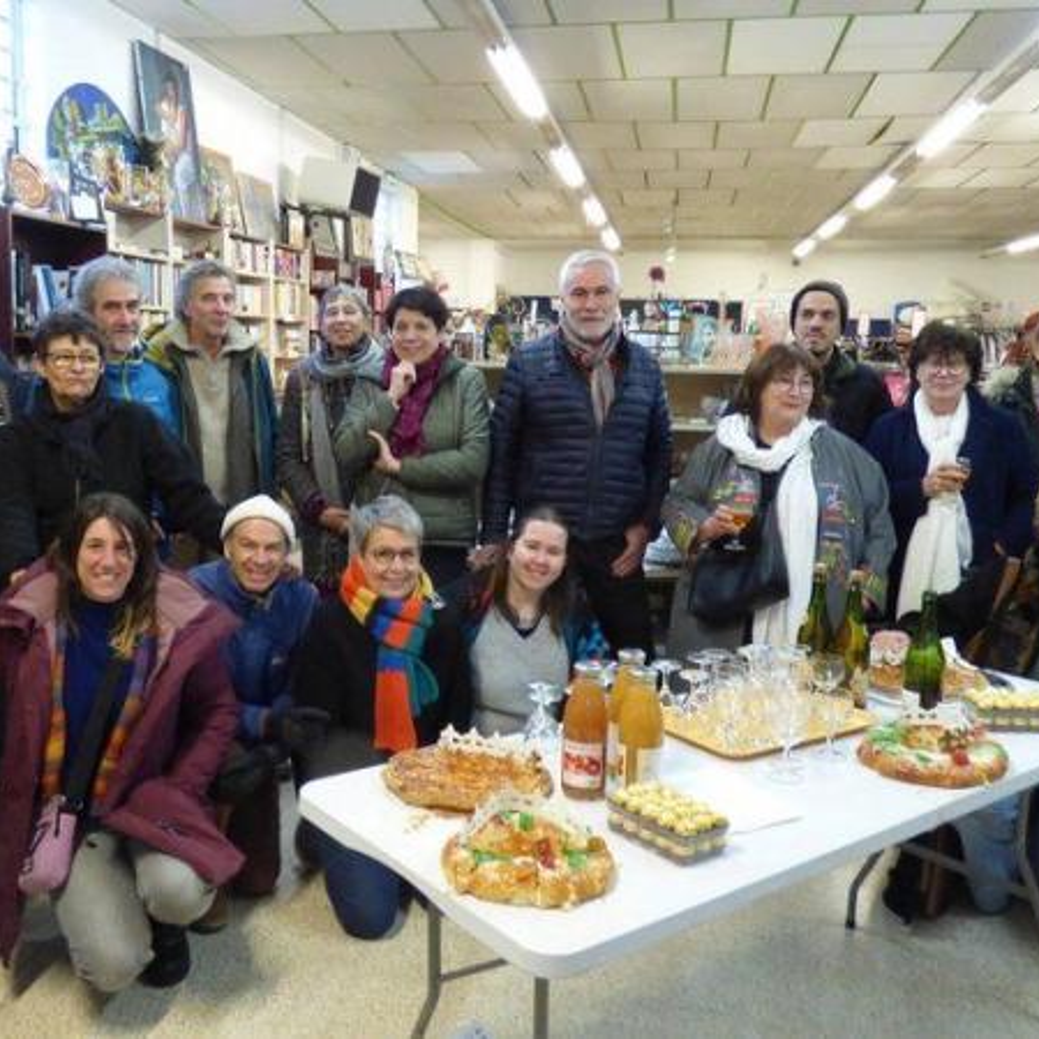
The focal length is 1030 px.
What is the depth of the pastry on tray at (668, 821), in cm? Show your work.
Edges: (610, 792), (723, 848)
True span ~ 19.1 cm
Apparent span = sqrt((723 - 610)**2 + (848 - 792)**2) = 126 px
Distance = focal length * true span / apparent span = 1030 * 19.1 / 126 = 156.1 cm
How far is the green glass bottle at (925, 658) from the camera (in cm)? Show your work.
Edges: (930, 591), (922, 708)
True span ~ 25.9 cm
Apparent span = sqrt((930 - 922)**2 + (708 - 591)**2) = 117 px
Distance = focal length * true span / apparent span = 1030 * 25.9 / 117 = 228.0 cm
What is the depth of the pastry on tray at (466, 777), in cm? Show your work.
Edges: (383, 767), (552, 778)
True span ~ 29.3 cm
Apparent span = sqrt((552 - 383)**2 + (778 - 767)**2) = 169 px
Distance = focal length * true span / apparent span = 1030 * 29.3 / 169 = 178.6 cm
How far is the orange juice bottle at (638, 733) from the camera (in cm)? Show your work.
Edges: (641, 669), (641, 782)
True span ~ 19.3 cm
Apparent span = 782 - 669 = 113 px
Distance = focal length * true span / apparent span = 1030 * 19.3 / 113 = 175.9 cm
